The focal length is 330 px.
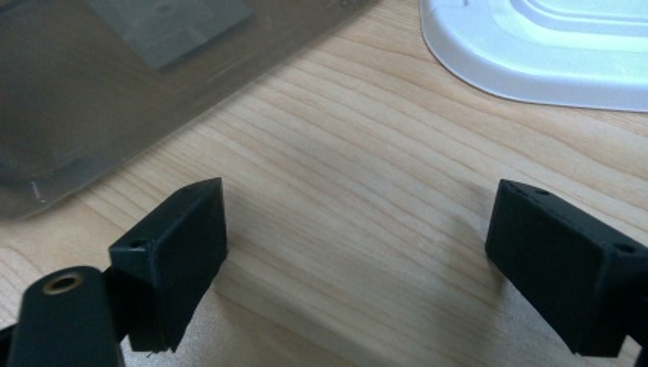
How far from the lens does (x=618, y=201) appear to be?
108 millimetres

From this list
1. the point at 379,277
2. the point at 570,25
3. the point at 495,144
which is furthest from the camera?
the point at 570,25

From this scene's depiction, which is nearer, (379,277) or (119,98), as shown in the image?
(379,277)

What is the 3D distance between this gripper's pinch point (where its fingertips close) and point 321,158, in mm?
18

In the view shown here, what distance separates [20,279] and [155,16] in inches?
4.24

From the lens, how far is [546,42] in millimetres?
134

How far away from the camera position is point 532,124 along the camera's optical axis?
122mm

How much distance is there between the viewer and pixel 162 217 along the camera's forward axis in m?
0.069

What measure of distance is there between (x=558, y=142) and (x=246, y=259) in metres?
0.115

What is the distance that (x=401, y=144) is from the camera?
119mm

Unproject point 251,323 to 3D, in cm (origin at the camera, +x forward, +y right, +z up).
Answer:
(9.1, -2.0, -3.8)

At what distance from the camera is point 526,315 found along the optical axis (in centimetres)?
9.1

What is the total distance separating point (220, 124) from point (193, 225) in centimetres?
6.0

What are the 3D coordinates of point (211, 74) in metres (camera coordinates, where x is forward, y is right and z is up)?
(0.134, -0.045, 0.044)

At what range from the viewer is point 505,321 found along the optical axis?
0.298ft

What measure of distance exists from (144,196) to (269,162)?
4.3 centimetres

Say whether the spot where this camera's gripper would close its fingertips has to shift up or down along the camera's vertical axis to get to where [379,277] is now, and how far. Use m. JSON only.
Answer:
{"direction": "down", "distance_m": 0.021}

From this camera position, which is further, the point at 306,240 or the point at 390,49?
the point at 390,49

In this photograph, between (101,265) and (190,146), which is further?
(190,146)

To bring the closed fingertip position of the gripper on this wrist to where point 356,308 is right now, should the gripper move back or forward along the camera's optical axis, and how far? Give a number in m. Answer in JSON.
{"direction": "back", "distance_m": 0.020}

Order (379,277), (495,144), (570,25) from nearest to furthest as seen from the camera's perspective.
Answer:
(379,277) → (495,144) → (570,25)

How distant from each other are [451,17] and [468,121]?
0.151 ft

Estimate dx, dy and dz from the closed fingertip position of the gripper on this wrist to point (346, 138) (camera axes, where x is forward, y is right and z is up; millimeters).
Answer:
(7, -1, 23)

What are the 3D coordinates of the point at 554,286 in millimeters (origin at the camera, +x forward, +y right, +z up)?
(68, 48, -22)

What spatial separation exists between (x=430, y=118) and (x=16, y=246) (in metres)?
0.143

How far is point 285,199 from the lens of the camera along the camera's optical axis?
0.108 meters

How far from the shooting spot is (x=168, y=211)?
7.1cm
